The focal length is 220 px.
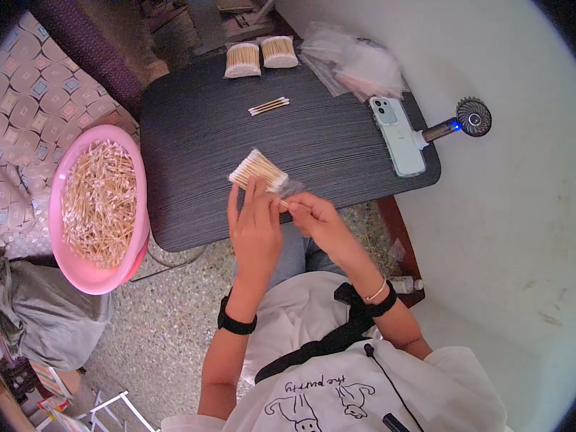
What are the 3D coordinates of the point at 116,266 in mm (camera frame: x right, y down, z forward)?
(-337, 93, 328)

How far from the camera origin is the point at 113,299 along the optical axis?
2.544 ft

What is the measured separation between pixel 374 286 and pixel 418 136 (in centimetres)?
30.4

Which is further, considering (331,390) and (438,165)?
(438,165)

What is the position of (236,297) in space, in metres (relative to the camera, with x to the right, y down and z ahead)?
(-0.072, 0.115, 0.293)

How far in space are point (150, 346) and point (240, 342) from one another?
900mm

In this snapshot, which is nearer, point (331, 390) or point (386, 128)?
point (331, 390)

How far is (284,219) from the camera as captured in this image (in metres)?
0.314

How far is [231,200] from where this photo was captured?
30.1 centimetres

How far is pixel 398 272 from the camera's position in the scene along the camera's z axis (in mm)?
833

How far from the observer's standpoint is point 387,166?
1.190ft

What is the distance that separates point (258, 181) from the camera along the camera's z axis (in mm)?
311

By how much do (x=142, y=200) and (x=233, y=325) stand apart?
0.798ft

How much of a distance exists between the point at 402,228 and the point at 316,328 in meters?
0.564

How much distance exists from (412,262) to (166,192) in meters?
0.820

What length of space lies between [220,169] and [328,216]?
19.3cm

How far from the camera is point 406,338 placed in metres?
0.298

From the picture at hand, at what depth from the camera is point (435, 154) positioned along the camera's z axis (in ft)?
1.233

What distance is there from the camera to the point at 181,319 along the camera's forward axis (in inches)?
31.76

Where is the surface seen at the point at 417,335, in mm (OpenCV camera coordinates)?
(230, 206, 297)

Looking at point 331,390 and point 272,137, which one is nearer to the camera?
point 331,390
